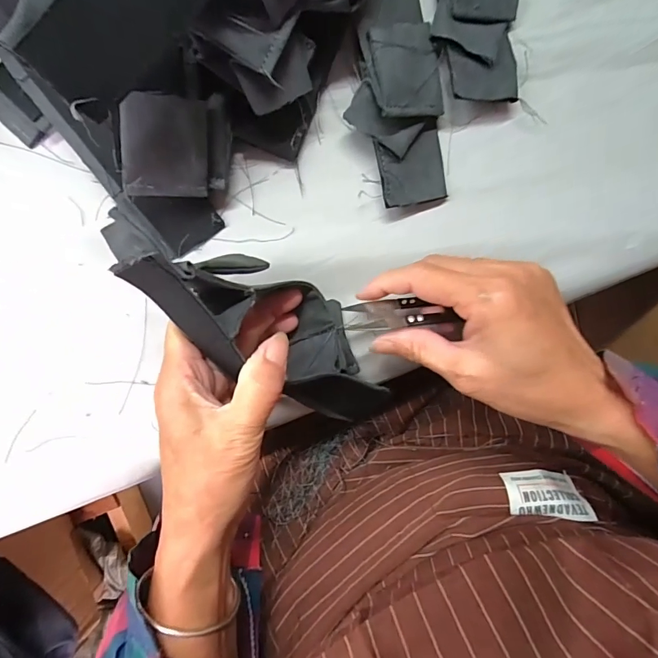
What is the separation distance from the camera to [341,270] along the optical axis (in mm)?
272

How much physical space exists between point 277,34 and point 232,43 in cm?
2.5

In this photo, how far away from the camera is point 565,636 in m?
0.166

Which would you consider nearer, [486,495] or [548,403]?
[548,403]

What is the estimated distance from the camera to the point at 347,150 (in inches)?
10.62

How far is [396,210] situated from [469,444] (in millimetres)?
194

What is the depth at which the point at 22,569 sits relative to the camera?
0.664 metres

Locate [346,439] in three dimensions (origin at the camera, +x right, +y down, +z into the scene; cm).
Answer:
(1.5, 9.7, 36.6)

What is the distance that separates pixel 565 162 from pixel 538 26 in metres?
0.086

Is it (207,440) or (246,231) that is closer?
(207,440)

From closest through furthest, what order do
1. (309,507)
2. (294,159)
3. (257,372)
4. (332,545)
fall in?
(257,372) → (294,159) → (332,545) → (309,507)

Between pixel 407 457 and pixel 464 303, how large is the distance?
0.183 meters

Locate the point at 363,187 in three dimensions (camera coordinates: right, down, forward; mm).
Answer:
(22, -93, 272)

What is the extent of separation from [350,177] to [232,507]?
0.208 meters

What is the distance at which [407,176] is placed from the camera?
26.1 cm

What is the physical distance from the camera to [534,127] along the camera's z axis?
0.271 meters

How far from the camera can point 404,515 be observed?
0.285m

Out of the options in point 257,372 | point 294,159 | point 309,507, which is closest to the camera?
point 257,372

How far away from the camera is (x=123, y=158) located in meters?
0.228

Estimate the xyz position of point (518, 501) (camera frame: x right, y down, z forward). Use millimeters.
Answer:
(126, 115, 276)

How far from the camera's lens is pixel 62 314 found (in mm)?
271

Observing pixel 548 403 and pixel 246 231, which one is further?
pixel 246 231

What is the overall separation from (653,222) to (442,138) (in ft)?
0.487
